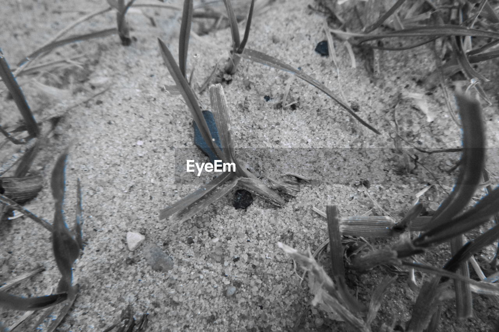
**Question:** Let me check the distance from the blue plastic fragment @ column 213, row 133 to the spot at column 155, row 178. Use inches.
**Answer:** 0.8

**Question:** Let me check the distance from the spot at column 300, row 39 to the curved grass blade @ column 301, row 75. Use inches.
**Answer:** 0.9

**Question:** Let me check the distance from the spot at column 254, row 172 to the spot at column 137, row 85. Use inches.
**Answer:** 1.8

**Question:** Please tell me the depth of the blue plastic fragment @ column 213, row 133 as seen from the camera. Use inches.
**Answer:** 4.0

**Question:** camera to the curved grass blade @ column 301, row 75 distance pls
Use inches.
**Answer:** 4.0

